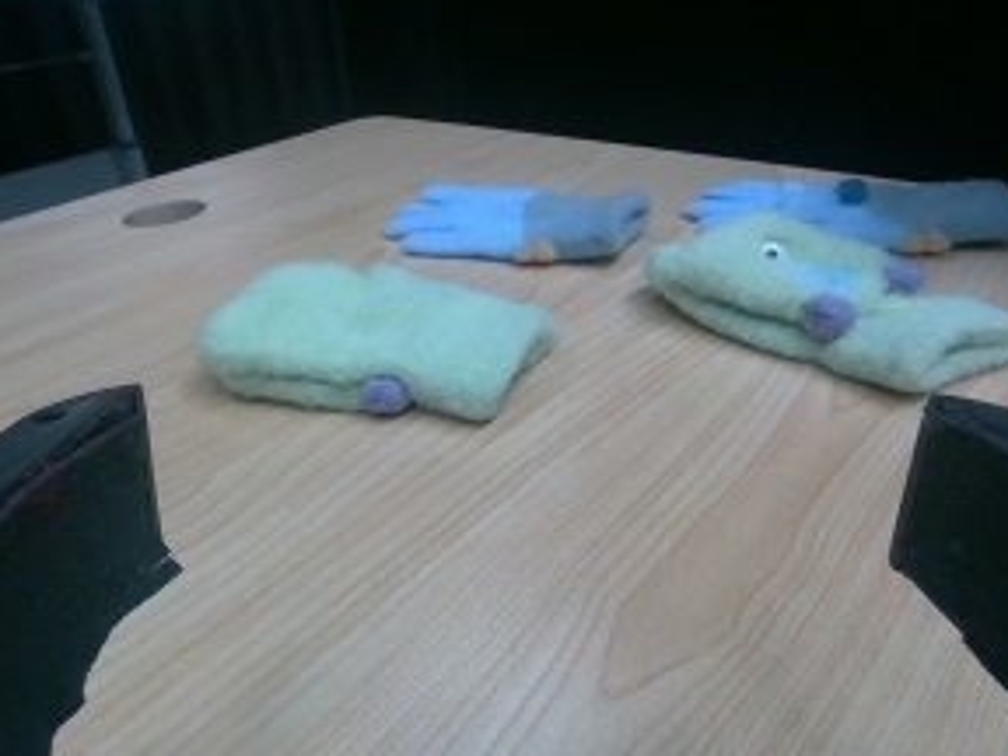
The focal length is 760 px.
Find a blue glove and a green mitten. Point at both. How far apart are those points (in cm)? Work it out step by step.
Blue glove: pixel (519, 222), depth ≈ 36.7 cm
Green mitten: pixel (372, 337), depth ≈ 25.6 cm
Difference in the image plane ≈ 8.7 cm
Depth difference = 36.7 - 25.6 = 11.1 cm
Total distance = √(difference in the image plane² + depth difference²) = √(8.7² + 11.1²) = 14.1 cm
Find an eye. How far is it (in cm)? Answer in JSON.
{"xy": [775, 253], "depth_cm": 28.2}
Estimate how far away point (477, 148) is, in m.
0.536
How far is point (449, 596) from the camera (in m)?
0.178
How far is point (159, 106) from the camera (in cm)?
168.5
